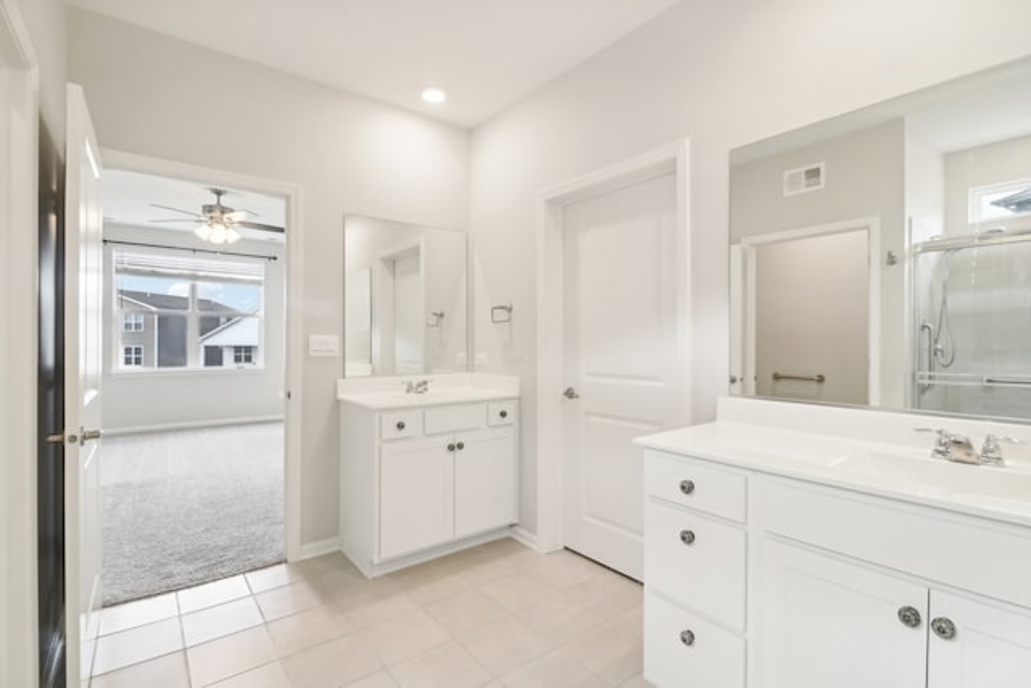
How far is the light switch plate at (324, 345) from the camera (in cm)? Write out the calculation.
Edge pixels: (308, 345), (339, 345)
Actual size ≈ 18.3 cm
Size in pixels = 339 - 308 = 31 px
Focal length ≈ 490 px
Distance = focal length * actual size / size in pixels = 490 * 18.3 / 31 = 289.3 cm
